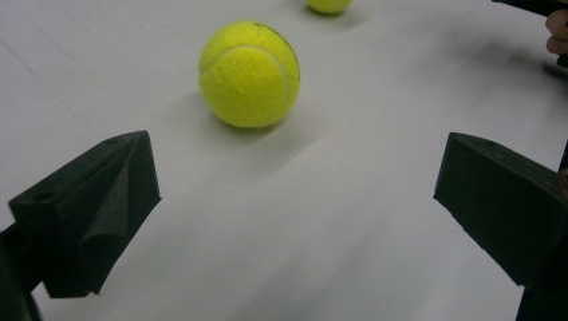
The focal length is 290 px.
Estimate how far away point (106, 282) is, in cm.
13.0
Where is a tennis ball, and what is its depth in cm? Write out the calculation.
Pixel: (249, 67)
Opposite edges: (249, 22), (249, 127)
Size in pixels = 127 - 22 = 105 px
Physical size ≈ 6.3 cm
Distance = focal length * physical size / size in pixels = 290 * 6.3 / 105 = 17.4 cm
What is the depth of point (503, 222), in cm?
6.8
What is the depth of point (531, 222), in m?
0.06
